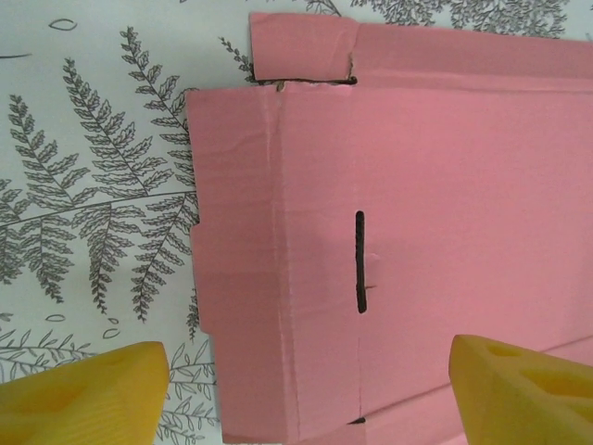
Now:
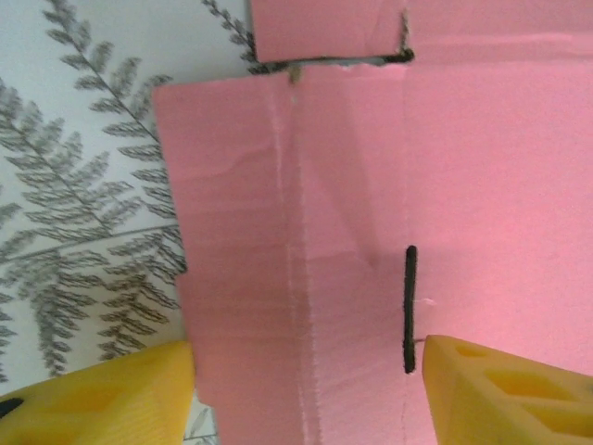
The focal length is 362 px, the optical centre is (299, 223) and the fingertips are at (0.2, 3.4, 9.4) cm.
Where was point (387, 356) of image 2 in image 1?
[345, 296]
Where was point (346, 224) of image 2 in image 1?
[315, 192]
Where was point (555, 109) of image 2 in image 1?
[457, 125]
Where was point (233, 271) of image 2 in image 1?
[233, 221]
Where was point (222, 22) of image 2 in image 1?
[234, 56]
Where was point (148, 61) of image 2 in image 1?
[184, 78]
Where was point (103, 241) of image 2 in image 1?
[143, 199]
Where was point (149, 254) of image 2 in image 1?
[174, 211]
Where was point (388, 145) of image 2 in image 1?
[342, 139]
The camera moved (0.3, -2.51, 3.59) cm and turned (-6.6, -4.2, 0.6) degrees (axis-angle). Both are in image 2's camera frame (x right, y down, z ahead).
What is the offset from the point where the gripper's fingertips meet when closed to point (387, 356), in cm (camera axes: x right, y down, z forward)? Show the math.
Same point in image 1: (345, 296)
Lens distortion: small
With the camera's turn undone = (345, 296) rotated by (6.6, 4.2, -0.6) degrees = (372, 253)
Disparity in y = 253 - 356 = -103 px
Pixels from centre = 253 - 223 = 30 px
Depth = (focal length * move down - pixels from centre * move ahead) / disparity = (362 * (-2.51) - 30 * 3.59) / (-103) = (-908.62 - 107.7) / (-103) = -1016.32 / (-103) = 9.9 cm
Right of the camera = (x - centre x) * depth / focal length = (387 - 299) * 9.9 / 362 = 2.4 cm
Down from the camera = (y - centre y) * depth / focal length = (356 - 223) * 9.9 / 362 = 3.6 cm
From the fingertips = (right, down, depth) - fingertips = (2.4, 3.6, 9.9) - (0.2, 3.4, 9.4) = (2.2, 0.2, 0.5) cm
Would the fingertips close on that exact spot? maybe
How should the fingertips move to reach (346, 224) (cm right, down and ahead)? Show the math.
Same point in image 1: (315, 192)
Lens distortion: small
With the camera's turn undone = (315, 192) rotated by (6.6, 4.2, -0.6) degrees = (342, 149)
Disparity in y = 149 - 224 = -75 px
Pixels from centre = 149 - 223 = -74 px
Depth = (focal length * move down - pixels from centre * move ahead) / disparity = (362 * (-2.51) - (-74) * 3.59) / (-75) = (-908.62 - (-265.66)) / (-75) = -642.96 / (-75) = 8.6 cm
Right of the camera = (x - centre x) * depth / focal length = (346 - 299) * 8.6 / 362 = 1.1 cm
Down from the camera = (y - centre y) * depth / focal length = (224 - 223) * 8.6 / 362 = 0.0 cm
From the fingertips = (right, down, depth) - fingertips = (1.1, 0.0, 8.6) - (0.2, 3.4, 9.4) = (0.9, -3.4, -0.8) cm
Would the fingertips close on that exact spot? no
